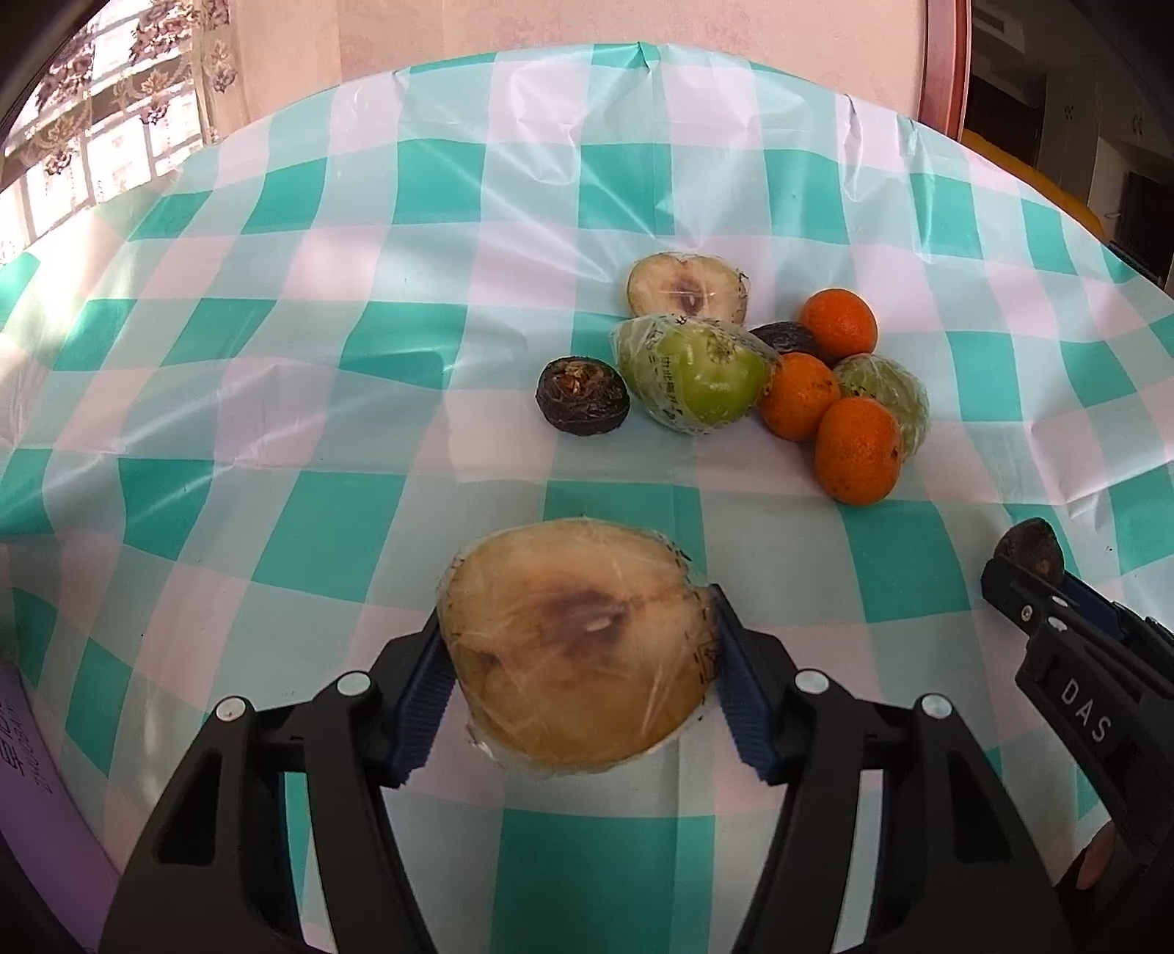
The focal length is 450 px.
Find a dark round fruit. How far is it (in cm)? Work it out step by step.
Position in the image: (580, 395)
Edges: (537, 385), (629, 408)
Apparent size = √((629 - 537)² + (408 - 385)²) = 95 px
Physical size ≈ 3.9 cm
Depth = focal length · physical size / apparent size = 450 · 3.9 / 95 = 18.5 cm
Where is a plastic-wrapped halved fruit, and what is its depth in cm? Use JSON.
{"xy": [666, 282], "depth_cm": 21.2}
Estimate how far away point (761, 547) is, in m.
0.15
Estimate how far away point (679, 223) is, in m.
0.23
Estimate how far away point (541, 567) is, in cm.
10.4
